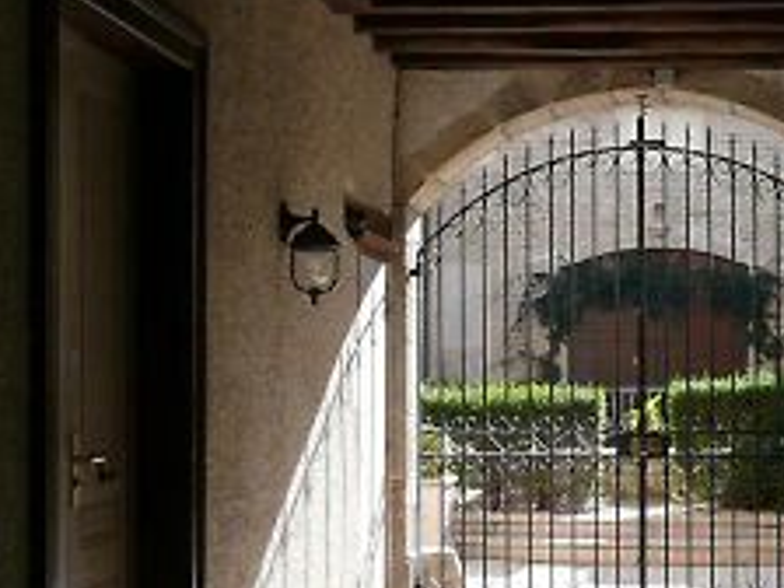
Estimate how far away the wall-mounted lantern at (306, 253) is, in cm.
577.0
